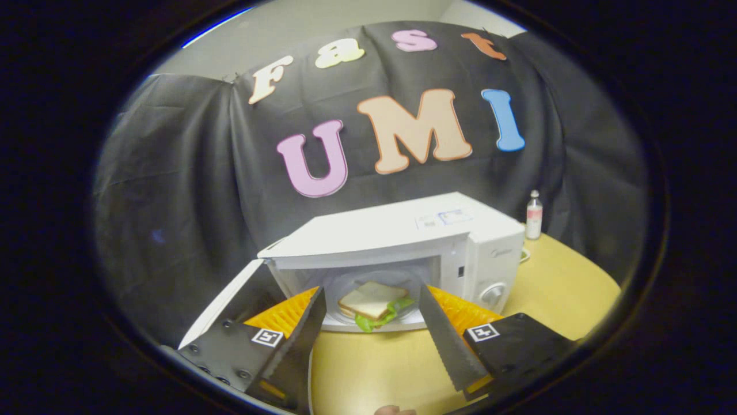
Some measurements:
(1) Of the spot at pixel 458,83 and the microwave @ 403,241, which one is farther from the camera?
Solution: Probably the spot at pixel 458,83.
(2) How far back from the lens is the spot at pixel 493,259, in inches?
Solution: Roughly 8.2 in from the viewpoint.
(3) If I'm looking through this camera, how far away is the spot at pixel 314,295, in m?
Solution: Somewhere near 0.132 m.
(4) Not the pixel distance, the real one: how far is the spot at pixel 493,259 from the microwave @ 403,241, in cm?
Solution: That's roughly 13.7 cm.
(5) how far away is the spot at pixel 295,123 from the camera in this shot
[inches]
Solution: Somewhere near 24.1 in.
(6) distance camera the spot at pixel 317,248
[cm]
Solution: It's 28.8 cm away.
